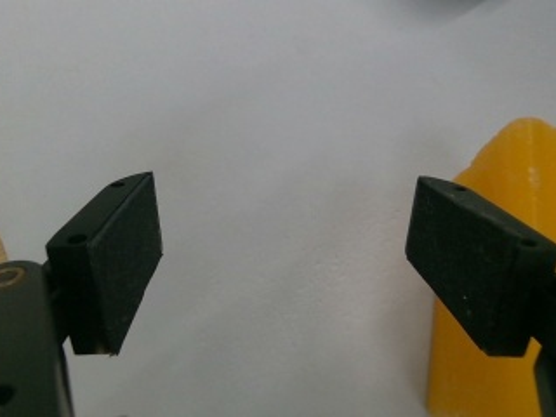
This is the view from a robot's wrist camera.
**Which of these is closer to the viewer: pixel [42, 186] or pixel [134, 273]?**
pixel [134, 273]

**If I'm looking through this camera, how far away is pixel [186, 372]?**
approximately 16.3 cm

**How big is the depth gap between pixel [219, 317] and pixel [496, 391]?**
approximately 5.6 cm

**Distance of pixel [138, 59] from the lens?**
approximately 23.1 cm

